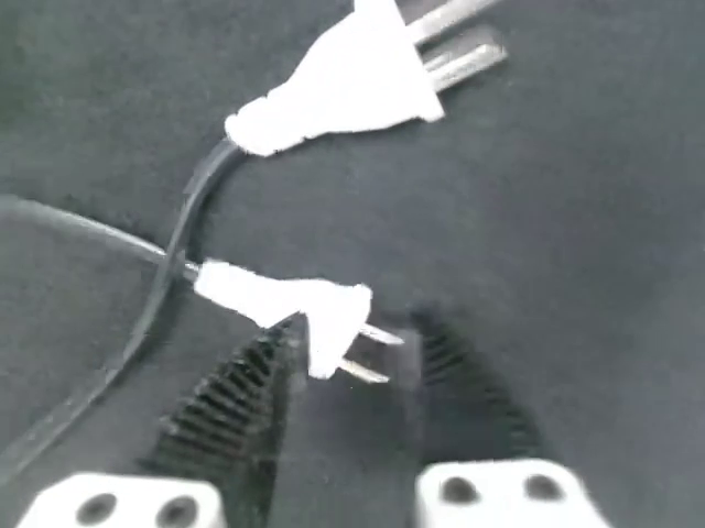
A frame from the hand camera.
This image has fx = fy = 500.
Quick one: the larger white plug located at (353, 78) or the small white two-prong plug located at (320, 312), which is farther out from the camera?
the small white two-prong plug
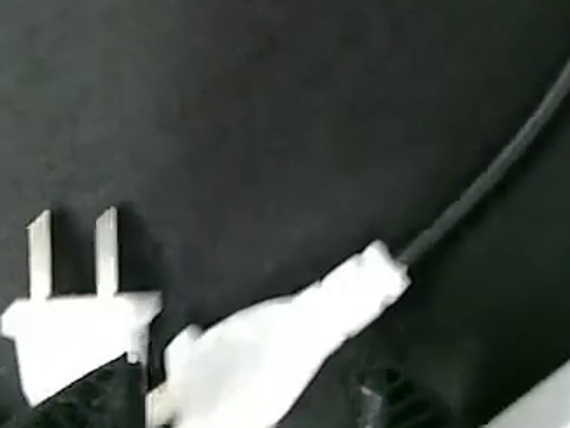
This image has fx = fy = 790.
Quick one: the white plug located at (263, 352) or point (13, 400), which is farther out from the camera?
point (13, 400)
